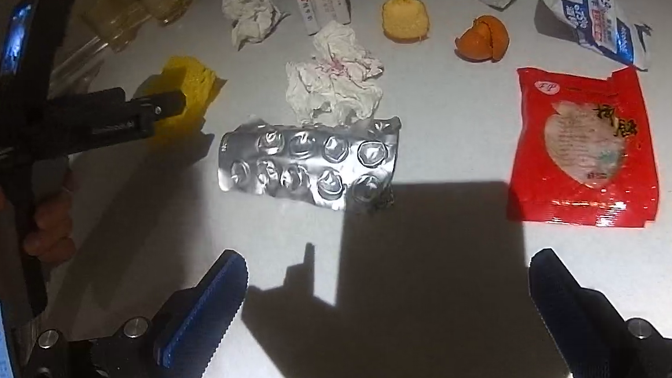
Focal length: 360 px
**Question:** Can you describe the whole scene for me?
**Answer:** A pale surface is scattered with what looks like litter, including used packaging and crumpled tissues. Dark gripper jaws with blue parts reach in from the lower corners, and a hand is visible beside black equipment at the left. A large dark shadow falls across the middle of the surface.

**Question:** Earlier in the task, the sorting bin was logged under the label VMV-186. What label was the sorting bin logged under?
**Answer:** VMV-186

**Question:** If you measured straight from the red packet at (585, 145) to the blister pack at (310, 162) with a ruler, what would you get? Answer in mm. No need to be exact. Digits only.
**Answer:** 164

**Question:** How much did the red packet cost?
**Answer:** The photo can't tell me what the packet cost.

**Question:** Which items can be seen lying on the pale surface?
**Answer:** There is a silver blister pack, a red packet, crumpled tissues, a yellow crumpled item, a blue-and-white wrapper, and a couple of yellowish and orange pieces that look like food scraps or peel.

